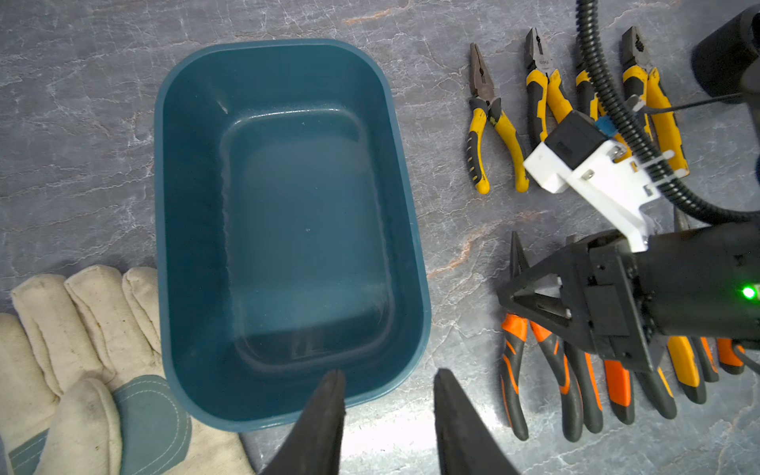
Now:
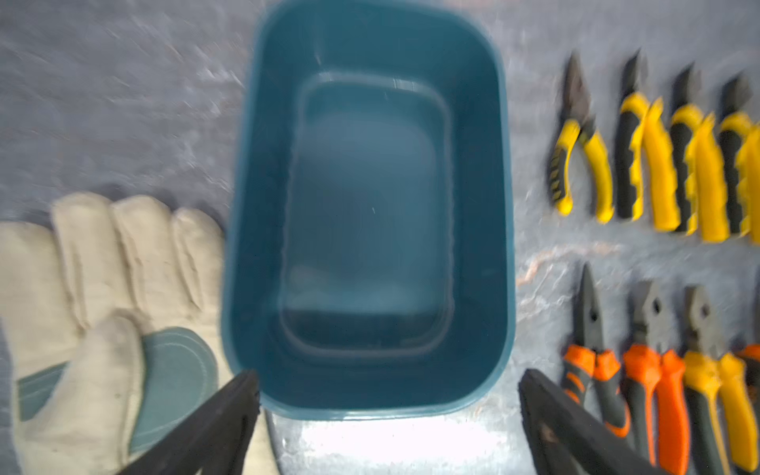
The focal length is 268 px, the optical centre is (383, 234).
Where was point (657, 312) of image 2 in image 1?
hidden
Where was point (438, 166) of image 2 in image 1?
[361, 176]
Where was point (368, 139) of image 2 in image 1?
[292, 167]
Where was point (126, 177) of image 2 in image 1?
[77, 252]
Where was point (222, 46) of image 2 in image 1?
[145, 113]
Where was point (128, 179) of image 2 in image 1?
[79, 254]
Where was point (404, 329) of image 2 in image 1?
[354, 331]
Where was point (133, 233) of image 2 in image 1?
[88, 301]
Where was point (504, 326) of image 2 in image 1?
[422, 310]
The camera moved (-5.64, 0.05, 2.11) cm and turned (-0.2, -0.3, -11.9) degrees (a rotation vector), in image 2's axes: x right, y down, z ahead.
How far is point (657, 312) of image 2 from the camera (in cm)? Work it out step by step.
In image 1: hidden, so can't triangulate
Depth ≈ 23.9 cm
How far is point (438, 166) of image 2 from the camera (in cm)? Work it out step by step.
In image 1: (361, 176)
Lens distortion: small
Without the rotation = (361, 176) rotated by (0.2, 0.3, 11.9) degrees = (375, 172)
Parallax in x = 375 - 438 = -63 px
Pixels from centre = 375 - 383 = -8 px
Depth = (focal length · move right - pixels from centre · move ahead) / parallax = (268 · (-5.64) - (-8) · 2.11) / (-63) = (-1511.52 - (-16.88)) / (-63) = -1494.64 / (-63) = 23.7 cm
